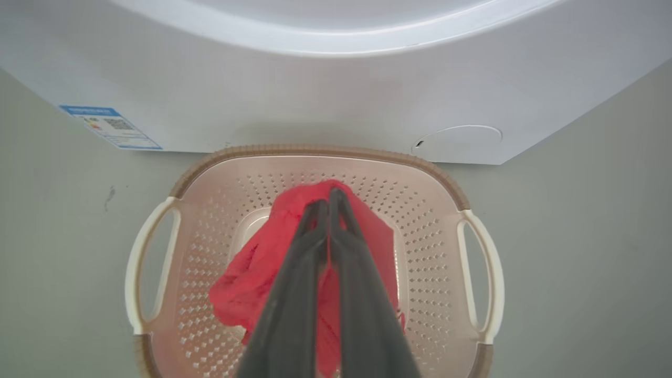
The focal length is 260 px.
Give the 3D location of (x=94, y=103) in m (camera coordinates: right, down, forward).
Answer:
(-0.278, -0.091, 0.286)

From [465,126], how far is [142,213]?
0.471 meters

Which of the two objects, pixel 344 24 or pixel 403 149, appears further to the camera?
pixel 403 149

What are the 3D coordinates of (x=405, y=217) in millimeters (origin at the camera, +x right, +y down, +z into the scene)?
(94, 47, 342)

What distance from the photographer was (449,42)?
0.197m

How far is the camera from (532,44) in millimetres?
195

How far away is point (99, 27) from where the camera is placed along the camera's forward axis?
0.625ft

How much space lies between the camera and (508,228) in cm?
41.0

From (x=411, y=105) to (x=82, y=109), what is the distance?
38.6cm

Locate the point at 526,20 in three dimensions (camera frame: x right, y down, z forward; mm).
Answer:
(136, -115, 175)

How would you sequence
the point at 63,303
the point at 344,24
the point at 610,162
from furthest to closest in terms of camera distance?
1. the point at 610,162
2. the point at 63,303
3. the point at 344,24

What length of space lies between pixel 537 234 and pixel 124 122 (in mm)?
626

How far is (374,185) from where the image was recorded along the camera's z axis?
320 mm

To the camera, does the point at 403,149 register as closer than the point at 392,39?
No

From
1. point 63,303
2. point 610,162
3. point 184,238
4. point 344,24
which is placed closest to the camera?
point 344,24

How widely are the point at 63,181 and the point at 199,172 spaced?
0.324m

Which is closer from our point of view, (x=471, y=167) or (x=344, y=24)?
(x=344, y=24)

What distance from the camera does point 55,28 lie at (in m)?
0.191

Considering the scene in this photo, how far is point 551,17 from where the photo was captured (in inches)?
6.78

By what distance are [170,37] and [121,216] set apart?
314 mm

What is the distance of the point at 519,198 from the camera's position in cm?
43.0

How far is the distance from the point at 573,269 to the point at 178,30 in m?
0.592

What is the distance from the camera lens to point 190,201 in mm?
270
